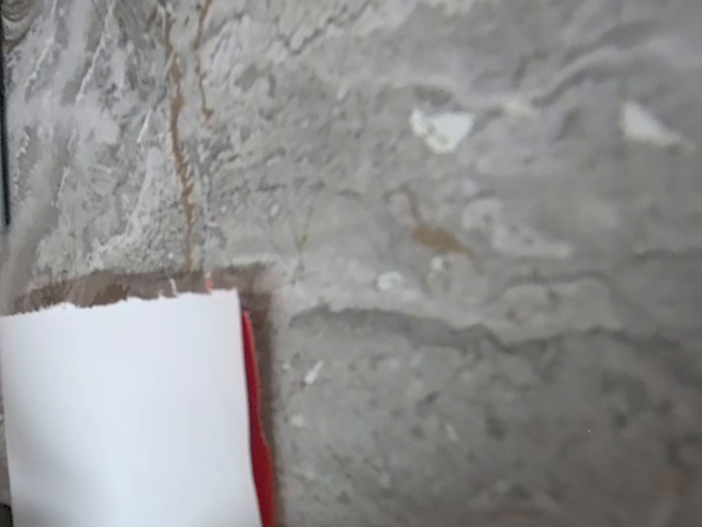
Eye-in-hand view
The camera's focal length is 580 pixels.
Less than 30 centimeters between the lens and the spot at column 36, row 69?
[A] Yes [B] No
[A]
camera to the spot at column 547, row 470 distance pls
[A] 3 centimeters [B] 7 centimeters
[B]
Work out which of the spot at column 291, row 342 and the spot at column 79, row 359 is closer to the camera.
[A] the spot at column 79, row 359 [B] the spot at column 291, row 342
[B]
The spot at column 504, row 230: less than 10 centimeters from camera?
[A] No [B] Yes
[B]
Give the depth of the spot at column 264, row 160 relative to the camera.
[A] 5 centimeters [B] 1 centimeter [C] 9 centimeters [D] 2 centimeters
[C]
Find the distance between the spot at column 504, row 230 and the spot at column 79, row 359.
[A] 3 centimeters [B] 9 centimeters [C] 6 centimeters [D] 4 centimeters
[B]
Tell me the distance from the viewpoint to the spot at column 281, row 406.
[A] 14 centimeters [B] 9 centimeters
[B]
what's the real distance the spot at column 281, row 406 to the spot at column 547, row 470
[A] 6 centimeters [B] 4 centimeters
[B]
